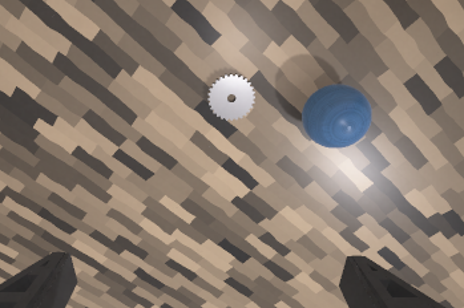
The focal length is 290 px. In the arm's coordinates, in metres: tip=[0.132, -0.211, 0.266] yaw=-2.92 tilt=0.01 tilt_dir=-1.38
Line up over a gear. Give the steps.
Gear: at (230, 88)
Going straight down, the gripper lands at: (209, 109)
Offset right in the picture ~ 0.020 m
Offset up in the picture ~ 0.023 m
Picture right, in the arm's axes = (cos(yaw), sin(yaw)) = (cos(-2.92), sin(-2.92)) = (-0.976, -0.220)
Picture up, in the arm's axes = (-sin(yaw), cos(yaw)) = (0.220, -0.976)
Move = offset right * picture right + offset up * picture up = 0.020 * (-0.976, -0.220) + 0.023 * (0.220, -0.976) = (-0.014, -0.027) m
Target = tip + move = (0.132, -0.211) + (-0.014, -0.027) = (0.118, -0.238) m
Distance to move = sqrt((-0.014)**2 + (-0.027)**2) = 0.030 m
Lined up before moving (within 0.02 m)? 0.030 >= 0.02, so no
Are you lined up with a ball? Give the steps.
Ball: at (337, 116)
Going straight down, the gripper lands at: (209, 109)
Offset right in the picture ~ 0.102 m
Offset up in the picture ~ 0.012 m (measured parallel to the ground, though from here the point appears below the landing spot)
Picture right, in the arm's axes = (cos(yaw), sin(yaw)) = (cos(-2.92), sin(-2.92)) = (-0.976, -0.220)
Picture up, in the arm's axes = (-sin(yaw), cos(yaw)) = (0.220, -0.976)
Move = offset right * picture right + offset up * picture up = 0.102 * (-0.976, -0.220) + 0.012 * (0.220, -0.976) = (-0.097, -0.034) m
Target = tip + move = (0.132, -0.211) + (-0.097, -0.034) = (0.035, -0.245) m
Distance to move = sqrt((-0.097)**2 + (-0.034)**2) = 0.103 m
Lined up (within 0.02 m)? 0.103 >= 0.02, so no
